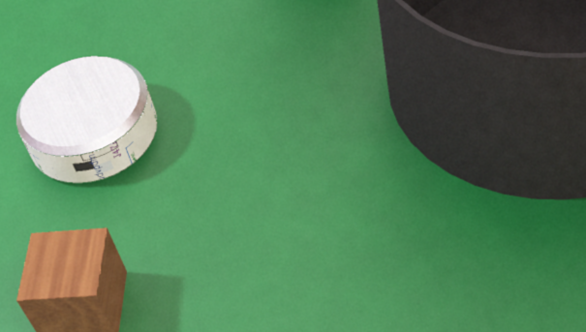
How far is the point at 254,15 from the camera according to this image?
0.707m

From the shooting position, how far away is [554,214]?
1.860ft

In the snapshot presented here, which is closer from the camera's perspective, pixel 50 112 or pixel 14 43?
pixel 50 112

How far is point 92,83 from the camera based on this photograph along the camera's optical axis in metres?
0.633

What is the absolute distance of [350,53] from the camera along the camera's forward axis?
0.670 m

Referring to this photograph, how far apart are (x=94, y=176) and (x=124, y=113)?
1.72 inches

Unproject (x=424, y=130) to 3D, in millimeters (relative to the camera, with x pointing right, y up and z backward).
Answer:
(76, 21, -584)

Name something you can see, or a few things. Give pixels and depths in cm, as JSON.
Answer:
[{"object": "block", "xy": [73, 285], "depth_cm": 52.4}, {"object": "can", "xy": [87, 119], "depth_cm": 61.3}]

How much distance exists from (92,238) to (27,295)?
4.6cm

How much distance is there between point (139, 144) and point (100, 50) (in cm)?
11.4

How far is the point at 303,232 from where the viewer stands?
0.581m

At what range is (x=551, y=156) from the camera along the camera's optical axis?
0.543m

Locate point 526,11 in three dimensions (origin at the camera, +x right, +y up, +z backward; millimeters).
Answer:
(154, 102, -668)

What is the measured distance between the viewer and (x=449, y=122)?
1.827ft

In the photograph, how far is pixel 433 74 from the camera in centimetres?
53.7

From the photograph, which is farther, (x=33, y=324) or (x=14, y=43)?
(x=14, y=43)

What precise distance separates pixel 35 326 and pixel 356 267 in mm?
179
